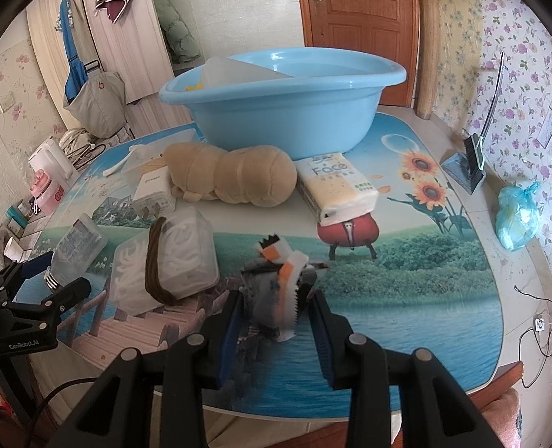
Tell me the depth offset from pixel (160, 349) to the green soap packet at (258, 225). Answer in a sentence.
I'd need a view that shows the green soap packet, and this one doesn't.

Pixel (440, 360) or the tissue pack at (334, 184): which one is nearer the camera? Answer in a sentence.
Looking at pixel (440, 360) and the tissue pack at (334, 184), what sits nearer the lens is pixel (440, 360).

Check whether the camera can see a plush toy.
yes

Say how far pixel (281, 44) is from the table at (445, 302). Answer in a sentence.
The actual distance between pixel (281, 44) and the table at (445, 302) is close to 162.2 cm.

